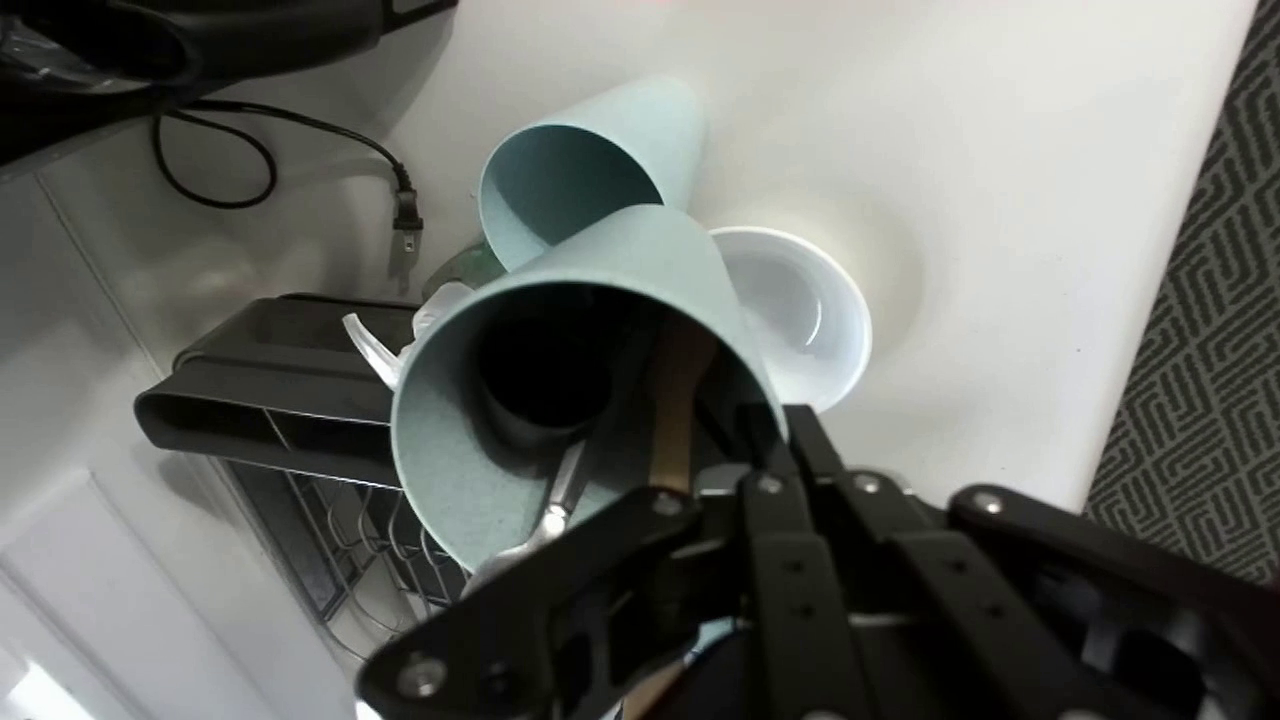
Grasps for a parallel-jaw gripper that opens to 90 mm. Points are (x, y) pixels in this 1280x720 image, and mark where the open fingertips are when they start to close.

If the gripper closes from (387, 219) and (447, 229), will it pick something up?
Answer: Yes

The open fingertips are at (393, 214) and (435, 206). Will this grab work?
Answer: Yes

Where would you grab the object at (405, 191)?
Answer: [[389, 209], [437, 207]]

